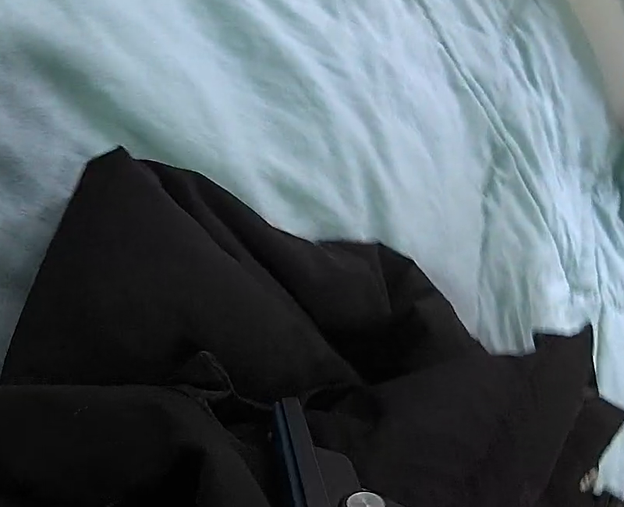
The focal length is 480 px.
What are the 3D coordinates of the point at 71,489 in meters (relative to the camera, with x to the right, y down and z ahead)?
(-0.044, 0.044, 0.074)

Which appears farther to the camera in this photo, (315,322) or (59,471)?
(315,322)

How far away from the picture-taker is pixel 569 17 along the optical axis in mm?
526

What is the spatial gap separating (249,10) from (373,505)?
166 millimetres

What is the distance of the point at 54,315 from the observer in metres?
0.11

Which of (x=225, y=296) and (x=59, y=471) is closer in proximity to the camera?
(x=59, y=471)

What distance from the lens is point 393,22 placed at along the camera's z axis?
259 millimetres

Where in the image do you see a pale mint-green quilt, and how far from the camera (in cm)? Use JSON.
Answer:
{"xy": [159, 30], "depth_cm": 13.5}

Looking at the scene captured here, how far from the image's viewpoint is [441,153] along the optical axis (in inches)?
11.60

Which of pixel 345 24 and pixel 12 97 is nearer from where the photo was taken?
pixel 12 97

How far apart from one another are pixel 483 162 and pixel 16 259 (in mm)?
339

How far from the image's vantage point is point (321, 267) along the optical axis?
171 millimetres

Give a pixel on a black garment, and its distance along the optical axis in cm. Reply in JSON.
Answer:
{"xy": [237, 303], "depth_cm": 13.8}

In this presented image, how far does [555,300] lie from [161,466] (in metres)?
0.51

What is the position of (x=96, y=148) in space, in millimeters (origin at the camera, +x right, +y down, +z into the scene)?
(-58, -30, 122)

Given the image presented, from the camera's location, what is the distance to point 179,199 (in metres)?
0.14

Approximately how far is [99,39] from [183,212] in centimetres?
5.8

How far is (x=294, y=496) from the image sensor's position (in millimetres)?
81

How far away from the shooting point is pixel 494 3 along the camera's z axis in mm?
411
